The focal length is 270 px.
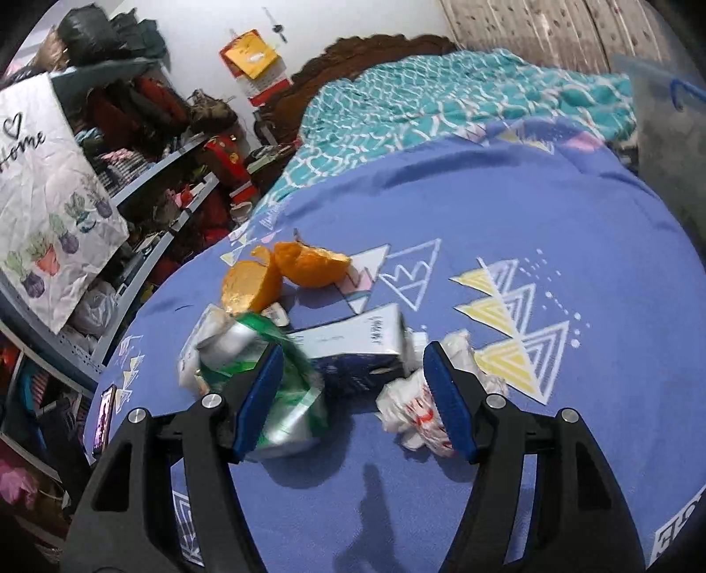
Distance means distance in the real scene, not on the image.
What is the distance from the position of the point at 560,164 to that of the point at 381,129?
0.707 meters

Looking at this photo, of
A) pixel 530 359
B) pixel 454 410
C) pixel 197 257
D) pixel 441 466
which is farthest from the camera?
pixel 197 257

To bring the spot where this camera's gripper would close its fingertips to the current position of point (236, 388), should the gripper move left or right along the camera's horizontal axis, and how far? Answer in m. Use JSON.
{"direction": "left", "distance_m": 0.041}

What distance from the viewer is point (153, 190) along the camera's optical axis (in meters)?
1.256

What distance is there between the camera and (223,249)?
1.976ft

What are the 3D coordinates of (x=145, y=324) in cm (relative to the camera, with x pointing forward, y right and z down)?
(50.8, -49.6, 9.8)

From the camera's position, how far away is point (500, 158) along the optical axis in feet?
1.165

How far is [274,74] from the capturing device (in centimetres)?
167.6

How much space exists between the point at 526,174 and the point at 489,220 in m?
0.125

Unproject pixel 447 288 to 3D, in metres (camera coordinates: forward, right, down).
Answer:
(0.242, 0.088, 0.005)

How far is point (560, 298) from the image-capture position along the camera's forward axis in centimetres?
17.7

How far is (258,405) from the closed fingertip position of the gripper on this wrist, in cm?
5.8

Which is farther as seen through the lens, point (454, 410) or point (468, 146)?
point (468, 146)

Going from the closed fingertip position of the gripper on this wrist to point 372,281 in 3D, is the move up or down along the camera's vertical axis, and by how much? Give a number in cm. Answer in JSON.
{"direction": "up", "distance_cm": 3.8}

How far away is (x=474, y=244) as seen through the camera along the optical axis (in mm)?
266

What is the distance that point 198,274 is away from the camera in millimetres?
563

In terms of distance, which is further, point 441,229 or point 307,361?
point 441,229

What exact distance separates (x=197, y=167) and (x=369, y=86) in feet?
4.730

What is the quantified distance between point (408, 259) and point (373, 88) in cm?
176.4

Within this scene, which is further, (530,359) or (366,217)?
(366,217)

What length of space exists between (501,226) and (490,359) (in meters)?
0.164

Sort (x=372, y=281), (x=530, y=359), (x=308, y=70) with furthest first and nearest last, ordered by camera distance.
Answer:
(x=308, y=70) → (x=372, y=281) → (x=530, y=359)

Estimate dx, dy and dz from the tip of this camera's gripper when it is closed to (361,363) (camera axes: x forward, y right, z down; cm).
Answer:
(3.9, 0.4, 1.4)

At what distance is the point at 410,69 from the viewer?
1.453m

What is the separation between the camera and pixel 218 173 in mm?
1818

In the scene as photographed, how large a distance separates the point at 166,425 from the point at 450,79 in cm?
192.4

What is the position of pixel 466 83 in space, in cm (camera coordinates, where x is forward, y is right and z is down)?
(100.2, 57.3, -100.6)
